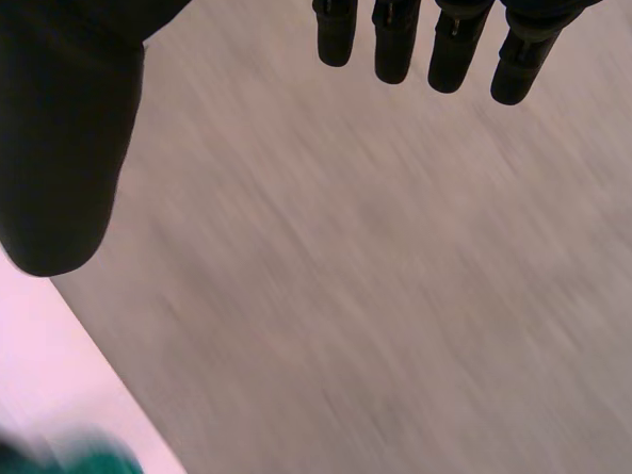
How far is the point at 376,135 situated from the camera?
559 mm

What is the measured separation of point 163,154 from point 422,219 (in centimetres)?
35.7

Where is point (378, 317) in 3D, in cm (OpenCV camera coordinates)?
(8.4, 10.8, 56.0)

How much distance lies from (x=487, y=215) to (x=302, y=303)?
0.274 metres

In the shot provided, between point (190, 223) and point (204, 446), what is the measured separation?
0.300m

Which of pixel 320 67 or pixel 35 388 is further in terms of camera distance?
pixel 320 67

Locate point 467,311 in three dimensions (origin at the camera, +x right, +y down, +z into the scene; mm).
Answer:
(202, 100, 560)

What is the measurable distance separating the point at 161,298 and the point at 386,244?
0.309 metres

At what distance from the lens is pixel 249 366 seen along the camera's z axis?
22.09 inches

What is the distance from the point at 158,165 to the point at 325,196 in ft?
0.747

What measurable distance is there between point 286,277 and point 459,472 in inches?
13.76

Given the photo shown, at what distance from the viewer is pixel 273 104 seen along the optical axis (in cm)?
55.9

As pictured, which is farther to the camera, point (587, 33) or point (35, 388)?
point (587, 33)

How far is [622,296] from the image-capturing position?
56.1 centimetres

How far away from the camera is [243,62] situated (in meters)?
0.558

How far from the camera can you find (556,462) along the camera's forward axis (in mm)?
561

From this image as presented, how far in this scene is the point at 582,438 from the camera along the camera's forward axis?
0.561 meters

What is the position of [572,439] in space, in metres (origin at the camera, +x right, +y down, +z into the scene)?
(0.344, 0.271, 0.561)

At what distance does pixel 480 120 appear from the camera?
0.559 m

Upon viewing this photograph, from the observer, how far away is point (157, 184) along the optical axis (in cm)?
56.0
